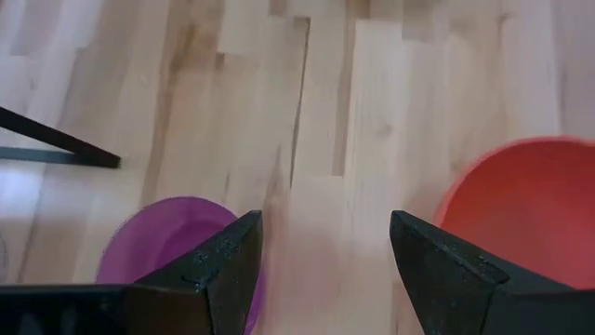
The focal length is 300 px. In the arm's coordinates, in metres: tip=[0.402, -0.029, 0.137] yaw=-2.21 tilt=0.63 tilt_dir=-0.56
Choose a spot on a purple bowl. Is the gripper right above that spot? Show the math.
Purple bowl: pixel (164, 247)
Going straight down, the gripper lands at: (323, 241)
Offset right in the picture ≈ -0.133 m
Offset up in the picture ≈ -0.004 m
Picture right, in the arm's axes = (cos(yaw), sin(yaw)) = (cos(-2.21), sin(-2.21)) = (-0.597, -0.803)
Picture up, in the arm's axes = (-sin(yaw), cos(yaw)) = (0.803, -0.597)
Move = offset right × picture right + offset up × picture up = -0.133 × (-0.597, -0.803) + (-0.004) × (0.803, -0.597) = (0.076, 0.109) m
Goal = tip + move = (0.402, -0.029) + (0.076, 0.109) = (0.478, 0.080) m
Distance to move = √(0.076² + 0.109²) = 0.133 m
Lined up (within 0.02 m)? 0.133 ≥ 0.02, so no
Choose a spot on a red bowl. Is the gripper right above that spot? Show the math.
Red bowl: pixel (521, 205)
Going straight down, the gripper lands at: (323, 241)
Offset right in the picture ≈ 0.153 m
Offset up in the picture ≈ 0.025 m
Picture right, in the arm's axes = (cos(yaw), sin(yaw)) = (cos(-2.21), sin(-2.21)) = (-0.597, -0.803)
Picture up, in the arm's axes = (-sin(yaw), cos(yaw)) = (0.803, -0.597)
Move = offset right × picture right + offset up × picture up = 0.153 × (-0.597, -0.803) + 0.025 × (0.803, -0.597) = (-0.071, -0.138) m
Goal = tip + move = (0.402, -0.029) + (-0.071, -0.138) = (0.331, -0.167) m
Distance to move = √((-0.071)² + (-0.138)²) = 0.155 m
Lined up (within 0.02 m)? 0.155 ≥ 0.02, so no
